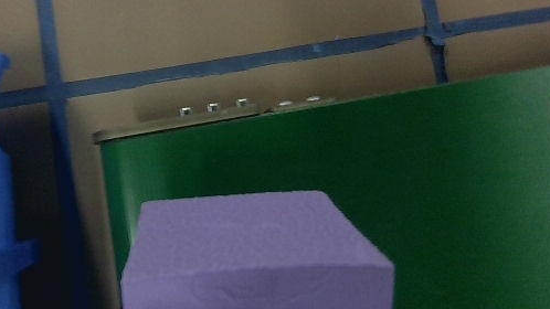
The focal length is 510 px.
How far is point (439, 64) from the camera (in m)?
0.305
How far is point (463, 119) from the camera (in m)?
0.235
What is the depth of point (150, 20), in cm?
29.2
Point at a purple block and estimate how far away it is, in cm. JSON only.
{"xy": [257, 289], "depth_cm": 11.6}
